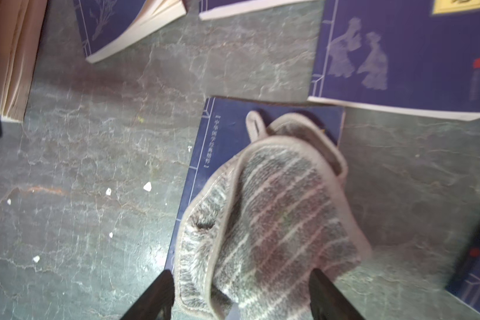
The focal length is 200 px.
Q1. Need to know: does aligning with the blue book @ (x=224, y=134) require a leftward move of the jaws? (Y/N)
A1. Y

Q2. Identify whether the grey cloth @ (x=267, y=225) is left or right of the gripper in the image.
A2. right

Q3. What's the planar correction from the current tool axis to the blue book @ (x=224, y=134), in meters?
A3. Shift 0.017 meters left and 0.032 meters up.

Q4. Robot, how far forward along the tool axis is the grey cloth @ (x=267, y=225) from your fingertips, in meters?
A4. About 0.044 meters along the axis.

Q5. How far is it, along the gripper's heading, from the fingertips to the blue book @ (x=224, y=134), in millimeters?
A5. Around 124 millimeters to go.

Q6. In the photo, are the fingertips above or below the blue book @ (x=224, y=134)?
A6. In the photo, the fingertips are below the blue book @ (x=224, y=134).

